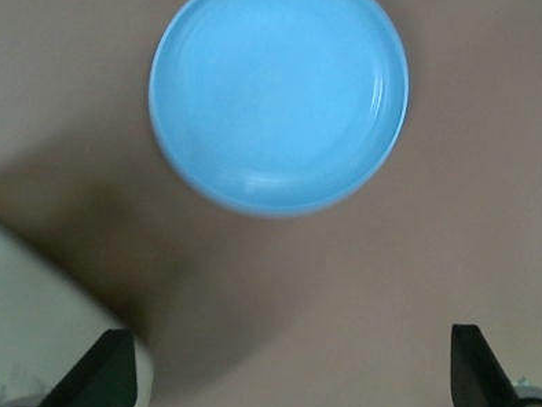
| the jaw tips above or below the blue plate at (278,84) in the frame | below |
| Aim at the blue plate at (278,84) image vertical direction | up |
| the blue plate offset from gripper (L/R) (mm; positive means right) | -32 |
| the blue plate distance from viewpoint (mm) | 426 |
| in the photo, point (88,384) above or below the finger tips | below |
